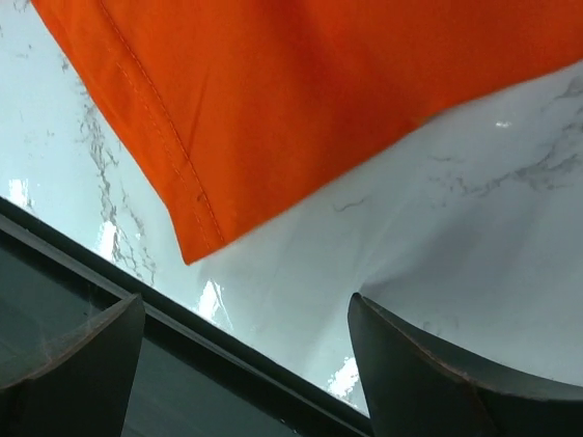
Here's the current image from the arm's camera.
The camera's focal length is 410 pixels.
Right now, the orange cloth @ [243, 103] is 7.1 cm from the gripper tips.
